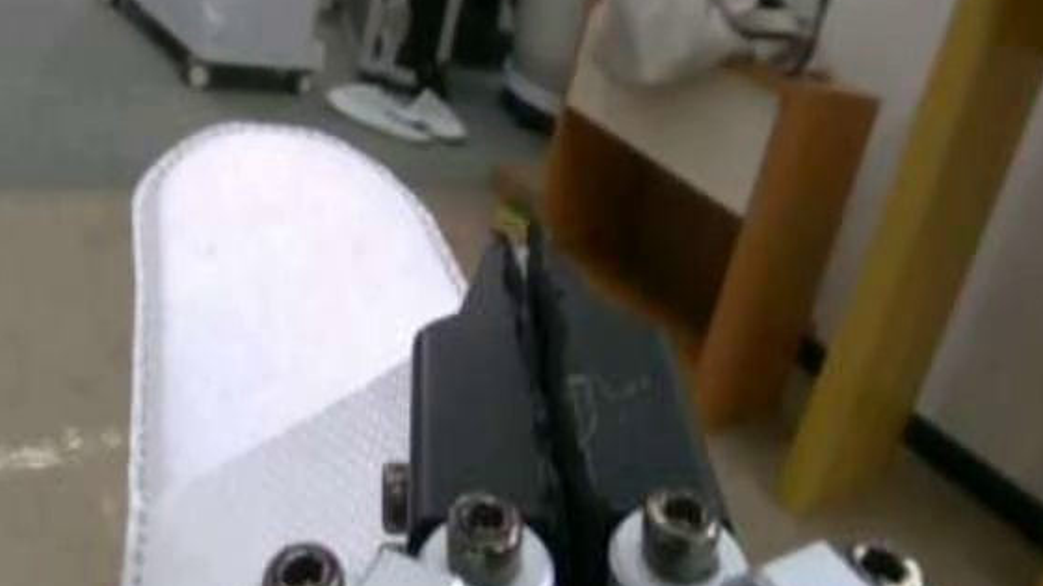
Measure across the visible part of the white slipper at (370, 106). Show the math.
Actual size: about 26.1 cm
Edge pixels: (333, 88), (432, 137)
Size in the image = sqrt((432 - 333)^2 + (137 - 88)^2) = 110 px
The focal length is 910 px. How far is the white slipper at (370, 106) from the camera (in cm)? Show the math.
Distance = focal length * actual size / size in the image = 910 * 26.1 / 110 = 215.9 cm
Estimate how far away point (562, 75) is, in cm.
252.2
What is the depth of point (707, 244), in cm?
167.0
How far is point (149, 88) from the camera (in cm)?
193.8
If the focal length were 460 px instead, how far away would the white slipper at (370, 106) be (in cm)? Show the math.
Distance = focal length * actual size / size in the image = 460 * 26.1 / 110 = 109.1 cm
